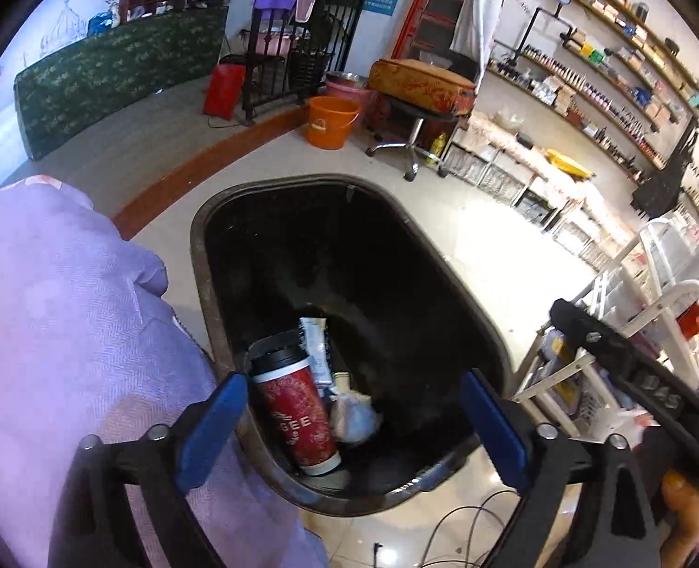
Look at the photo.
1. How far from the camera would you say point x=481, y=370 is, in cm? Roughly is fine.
22 centimetres.
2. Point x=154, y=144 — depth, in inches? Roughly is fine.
41 inches.
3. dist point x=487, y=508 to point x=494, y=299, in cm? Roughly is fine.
83 centimetres.
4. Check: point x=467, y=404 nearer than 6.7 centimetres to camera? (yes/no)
No.
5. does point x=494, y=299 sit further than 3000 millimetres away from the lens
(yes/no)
No.
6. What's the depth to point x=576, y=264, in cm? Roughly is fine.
150 centimetres.
